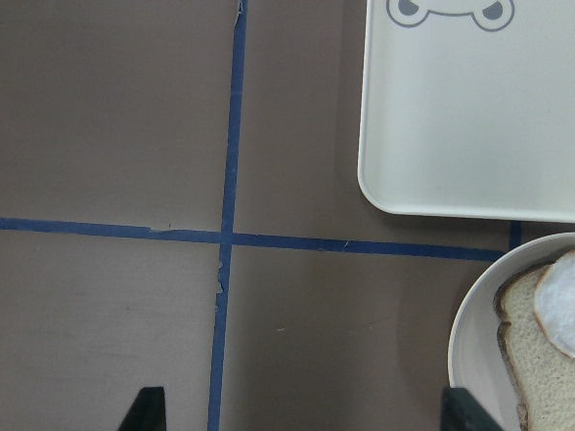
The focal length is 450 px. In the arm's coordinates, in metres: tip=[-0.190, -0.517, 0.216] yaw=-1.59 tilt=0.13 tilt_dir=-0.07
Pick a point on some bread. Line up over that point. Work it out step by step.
Bread: at (541, 371)
Spot straight below the gripper: (280, 309)
Gap right in the image ~ 0.206 m
Gap up in the image ~ -0.051 m
Image right, in the arm's axes = (cos(yaw), sin(yaw)) = (cos(-1.59), sin(-1.59)) = (-0.019, -1.000)
Image up, in the arm's axes = (-sin(yaw), cos(yaw)) = (1.000, -0.019)
Move = gap right * image right + gap up * image up = 0.206 * (-0.019, -1.000) + (-0.051) * (1.000, -0.019) = (-0.055, -0.205) m
New position = tip + move = (-0.190, -0.517) + (-0.055, -0.205) = (-0.245, -0.722) m
Length of the move = sqrt((-0.055)**2 + (-0.205)**2) = 0.212 m
Lined up before the move (within 0.02 m)? 0.212 >= 0.02, so no
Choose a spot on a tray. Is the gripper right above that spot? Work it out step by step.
Tray: at (467, 122)
Spot straight below the gripper: (280, 309)
Gap right in the image ~ 0.158 m
Gap up in the image ~ 0.152 m
Image right, in the arm's axes = (cos(yaw), sin(yaw)) = (cos(-1.59), sin(-1.59)) = (-0.019, -1.000)
Image up, in the arm's axes = (-sin(yaw), cos(yaw)) = (1.000, -0.019)
Move = gap right * image right + gap up * image up = 0.158 * (-0.019, -1.000) + 0.152 * (1.000, -0.019) = (0.149, -0.161) m
New position = tip + move = (-0.190, -0.517) + (0.149, -0.161) = (-0.041, -0.678) m
Length of the move = sqrt(0.149**2 + (-0.161)**2) = 0.219 m
Lined up (within 0.02 m)? 0.219 >= 0.02, so no
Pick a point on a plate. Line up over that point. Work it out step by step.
Plate: at (478, 370)
Spot straight below the gripper: (280, 309)
Gap right in the image ~ 0.162 m
Gap up in the image ~ -0.053 m
Image right, in the arm's axes = (cos(yaw), sin(yaw)) = (cos(-1.59), sin(-1.59)) = (-0.019, -1.000)
Image up, in the arm's axes = (-sin(yaw), cos(yaw)) = (1.000, -0.019)
Move = gap right * image right + gap up * image up = 0.162 * (-0.019, -1.000) + (-0.053) * (1.000, -0.019) = (-0.056, -0.161) m
New position = tip + move = (-0.190, -0.517) + (-0.056, -0.161) = (-0.246, -0.678) m
Length of the move = sqrt((-0.056)**2 + (-0.161)**2) = 0.170 m
Lined up before the move (within 0.02 m)? 0.170 >= 0.02, so no
